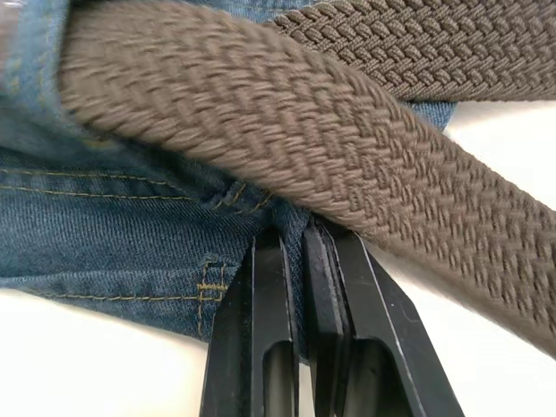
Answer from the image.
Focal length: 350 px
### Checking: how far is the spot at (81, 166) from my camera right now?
Roughly 9.8 cm.

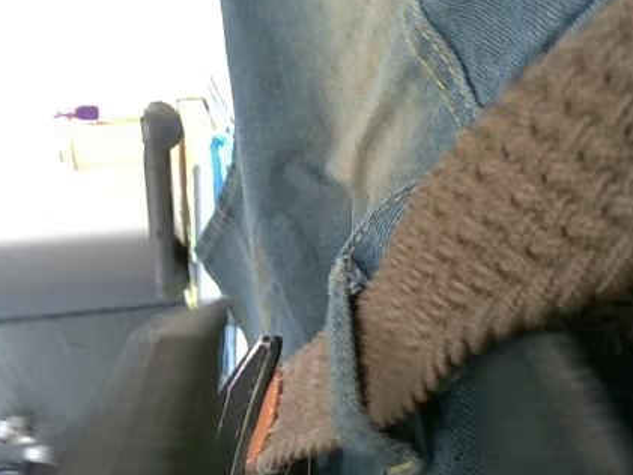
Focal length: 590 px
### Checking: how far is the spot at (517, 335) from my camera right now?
Roughly 6.9 cm.

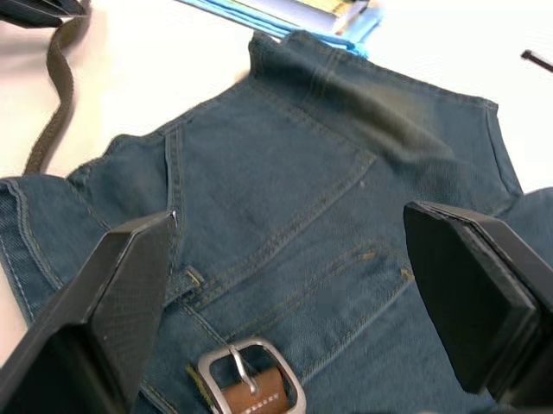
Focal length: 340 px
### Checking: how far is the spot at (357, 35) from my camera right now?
Roughly 44.9 cm.

